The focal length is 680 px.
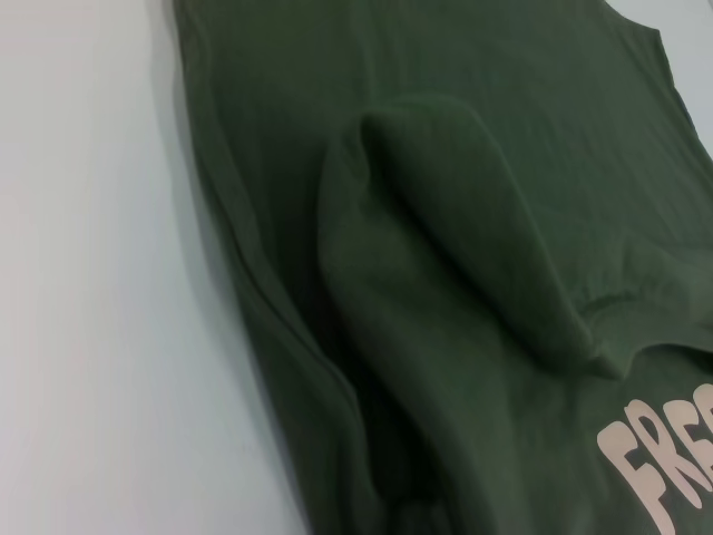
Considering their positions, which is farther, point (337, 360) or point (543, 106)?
point (543, 106)

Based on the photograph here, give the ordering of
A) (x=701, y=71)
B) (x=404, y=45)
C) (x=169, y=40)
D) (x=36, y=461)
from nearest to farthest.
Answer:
(x=36, y=461) < (x=169, y=40) < (x=404, y=45) < (x=701, y=71)

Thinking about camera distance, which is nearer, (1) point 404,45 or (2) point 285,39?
(2) point 285,39

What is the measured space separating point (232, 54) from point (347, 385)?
5.00 inches

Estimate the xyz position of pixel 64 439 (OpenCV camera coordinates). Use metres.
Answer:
(-0.063, 0.037, 0.152)

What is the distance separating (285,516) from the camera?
17.9 centimetres

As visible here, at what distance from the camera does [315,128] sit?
0.830 ft

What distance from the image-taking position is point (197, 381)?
0.586 feet

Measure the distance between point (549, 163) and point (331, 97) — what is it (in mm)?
158

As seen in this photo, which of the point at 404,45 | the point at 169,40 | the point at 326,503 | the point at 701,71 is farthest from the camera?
the point at 701,71

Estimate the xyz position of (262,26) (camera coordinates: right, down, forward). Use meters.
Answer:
(-0.033, -0.095, 0.264)

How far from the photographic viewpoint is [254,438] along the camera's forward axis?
182mm

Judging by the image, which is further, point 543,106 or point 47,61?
point 543,106

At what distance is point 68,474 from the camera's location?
149 mm

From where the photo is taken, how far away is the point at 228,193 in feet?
0.701

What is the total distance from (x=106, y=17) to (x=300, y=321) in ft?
0.376

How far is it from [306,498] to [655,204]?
35.1cm

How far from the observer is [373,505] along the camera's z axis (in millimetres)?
188

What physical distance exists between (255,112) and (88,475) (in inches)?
5.28

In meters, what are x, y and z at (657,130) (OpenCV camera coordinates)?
(0.234, -0.107, 0.519)

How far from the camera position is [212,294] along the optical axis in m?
0.194

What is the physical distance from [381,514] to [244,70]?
156 millimetres

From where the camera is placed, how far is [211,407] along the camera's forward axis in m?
0.178
